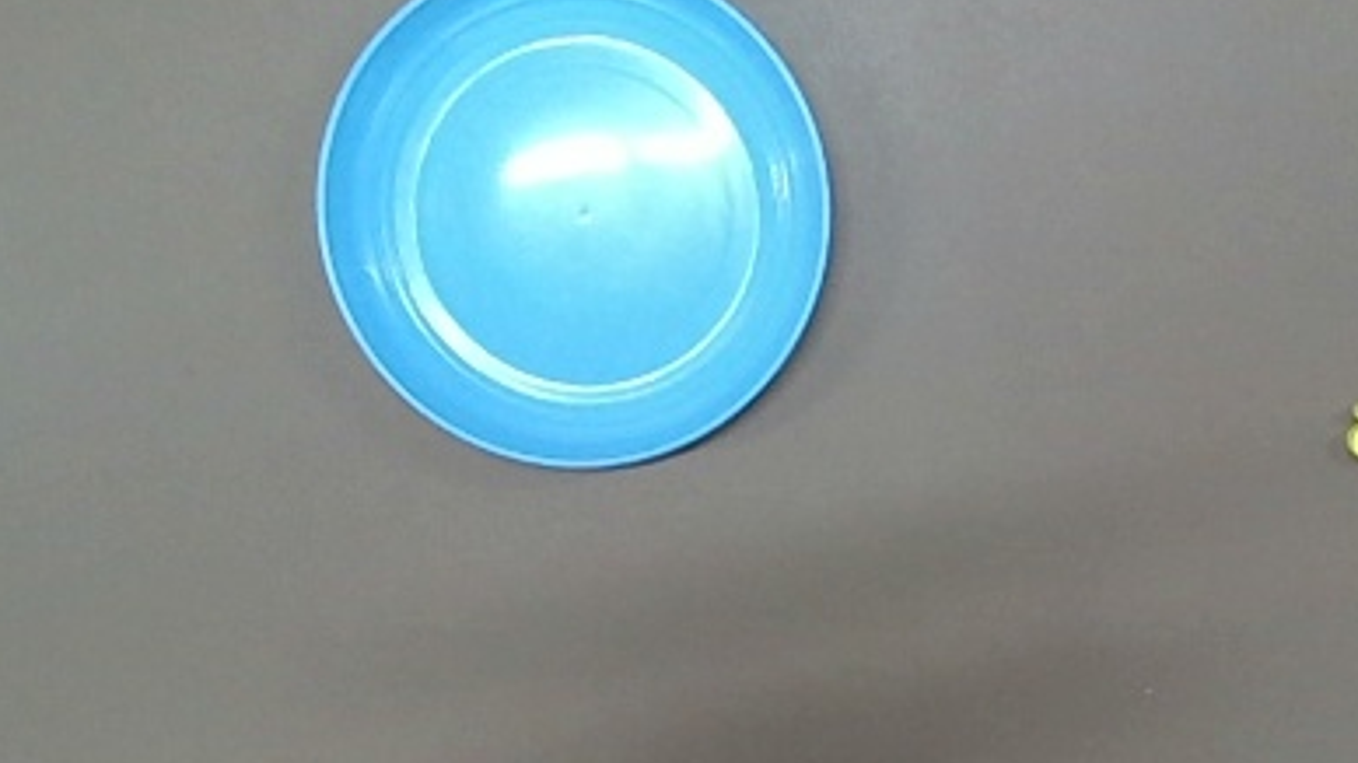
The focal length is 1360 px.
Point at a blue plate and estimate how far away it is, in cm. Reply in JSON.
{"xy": [568, 173], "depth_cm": 53.2}
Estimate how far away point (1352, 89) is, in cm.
53.7
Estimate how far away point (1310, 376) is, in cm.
55.5
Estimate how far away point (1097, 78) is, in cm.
53.5
